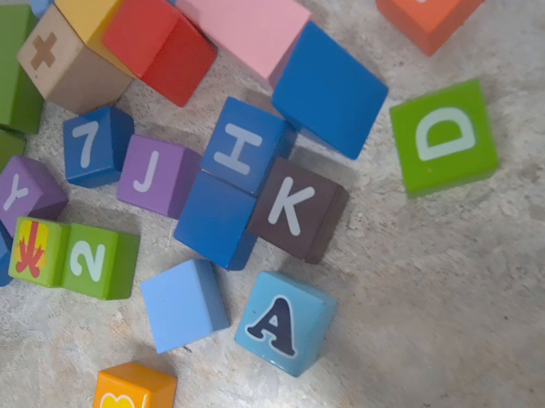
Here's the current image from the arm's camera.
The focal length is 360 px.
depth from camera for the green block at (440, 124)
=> 125 mm
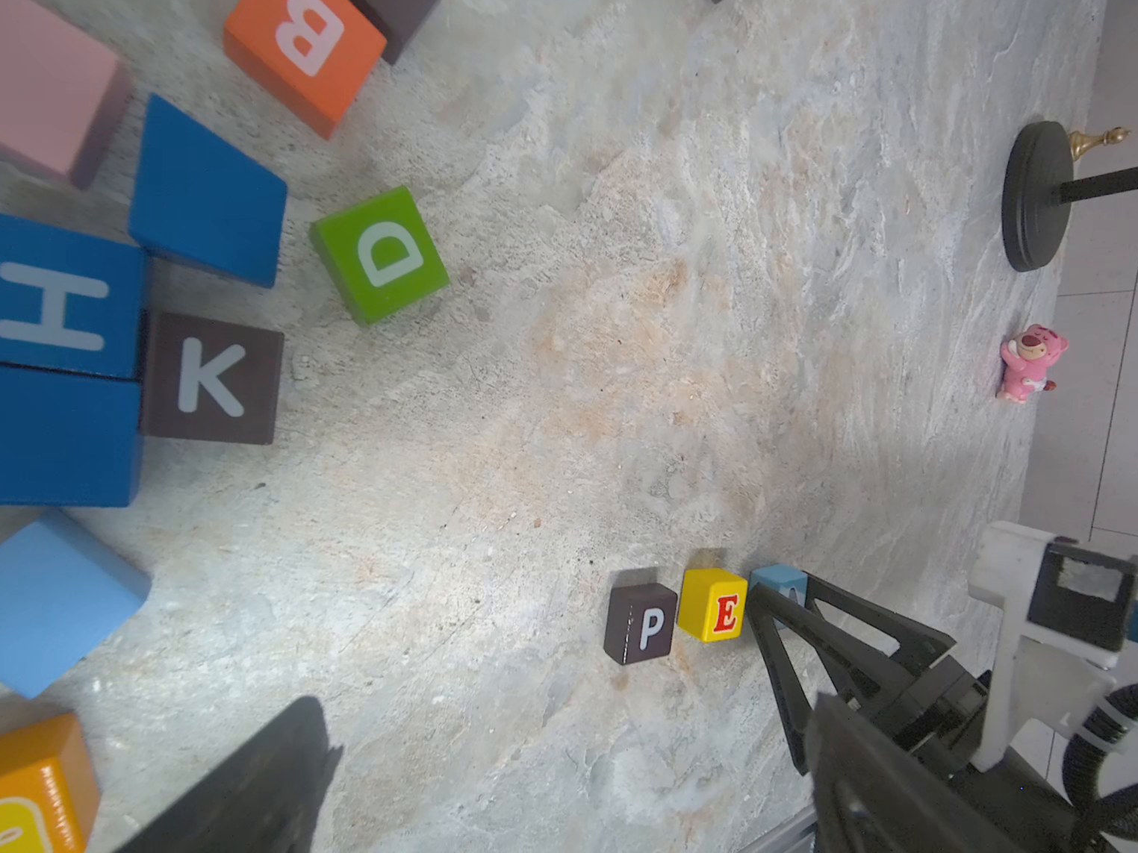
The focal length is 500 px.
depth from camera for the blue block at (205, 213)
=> 123 mm
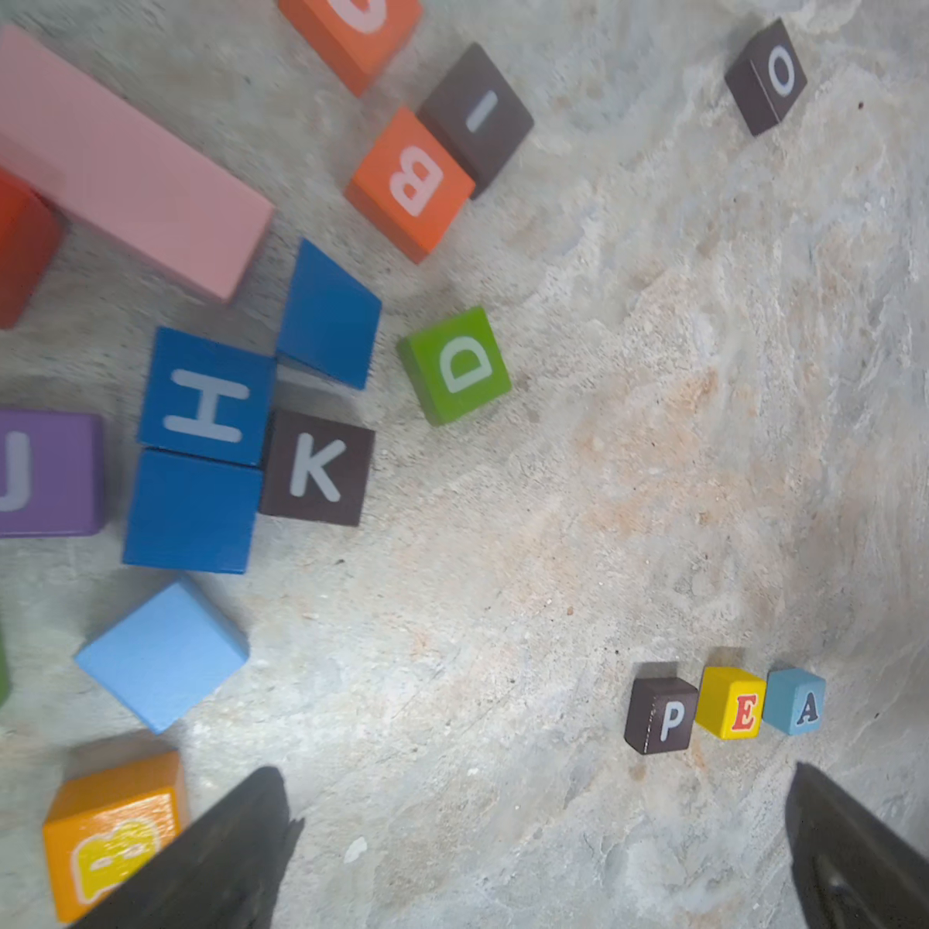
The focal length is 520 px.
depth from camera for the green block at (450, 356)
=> 171 mm
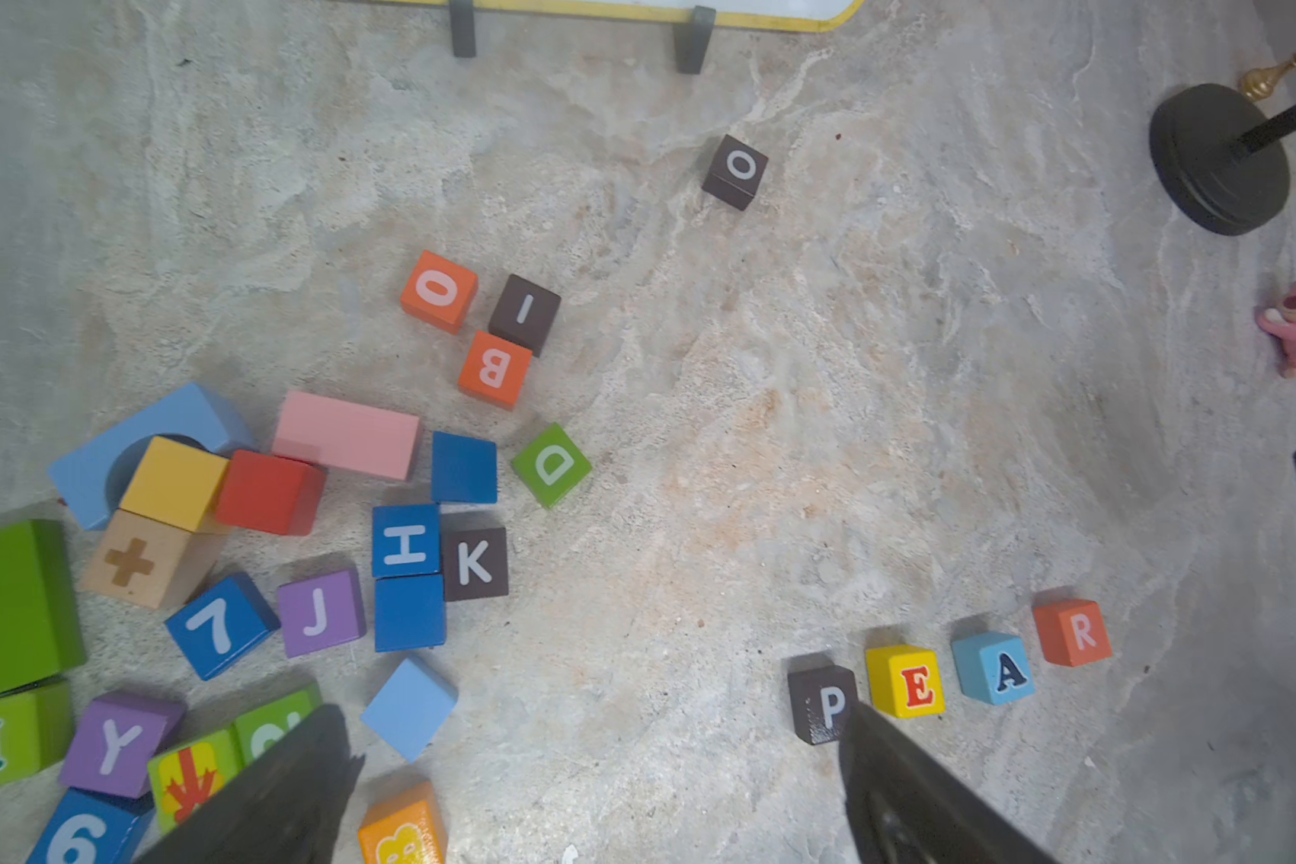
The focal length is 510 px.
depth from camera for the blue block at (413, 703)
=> 220 mm
